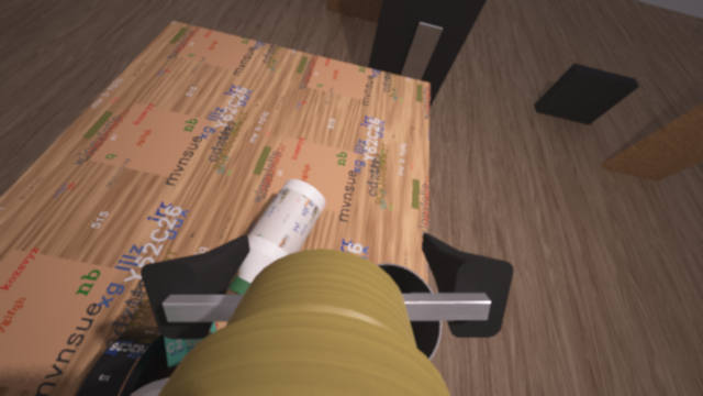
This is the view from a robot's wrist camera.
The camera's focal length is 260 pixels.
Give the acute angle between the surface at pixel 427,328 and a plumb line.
around 5°
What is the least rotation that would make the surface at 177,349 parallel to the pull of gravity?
around 90°
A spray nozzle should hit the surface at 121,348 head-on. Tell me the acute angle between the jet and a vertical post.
around 39°
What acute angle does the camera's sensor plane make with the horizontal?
around 30°
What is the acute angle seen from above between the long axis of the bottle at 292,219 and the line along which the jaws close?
around 66°
